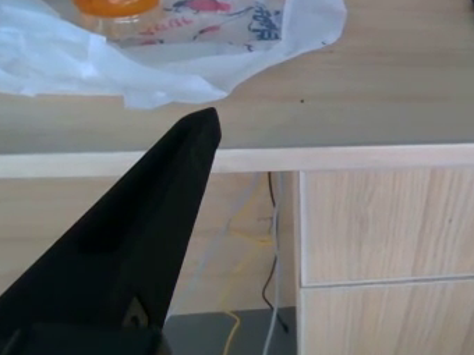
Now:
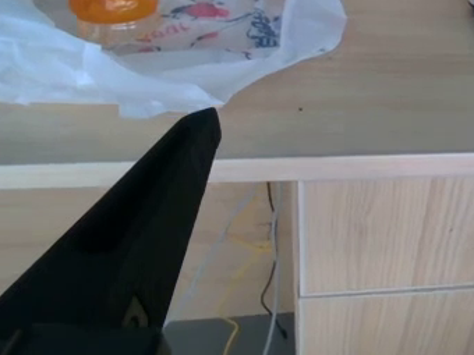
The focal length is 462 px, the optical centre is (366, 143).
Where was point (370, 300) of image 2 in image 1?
[370, 290]
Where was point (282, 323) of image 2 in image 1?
[283, 317]
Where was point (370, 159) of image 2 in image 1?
[370, 149]
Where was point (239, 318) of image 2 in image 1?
[240, 311]
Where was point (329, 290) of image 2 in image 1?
[330, 280]
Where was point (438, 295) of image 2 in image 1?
[438, 286]
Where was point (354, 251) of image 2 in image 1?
[355, 241]
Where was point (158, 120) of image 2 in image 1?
[162, 110]
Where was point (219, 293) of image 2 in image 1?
[221, 286]
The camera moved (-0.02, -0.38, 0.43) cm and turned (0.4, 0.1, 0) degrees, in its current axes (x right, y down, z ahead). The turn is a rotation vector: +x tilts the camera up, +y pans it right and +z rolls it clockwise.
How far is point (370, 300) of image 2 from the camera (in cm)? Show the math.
In image 1: (370, 290)
Lens distortion: small
Without the rotation = (370, 290) rotated by (-0.4, -0.1, 0) degrees = (369, 294)
Shift in y = 294 - 300 = -6 px, too small to triangulate
Depth by eye: about 38.6 cm
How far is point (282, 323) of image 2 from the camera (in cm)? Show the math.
In image 1: (283, 317)
Lens distortion: small
Without the rotation = (283, 317) rotated by (-0.4, -0.1, 0) degrees = (282, 321)
Shift in y = 321 - 323 = -2 px, too small to triangulate
Depth by eye: about 112.8 cm
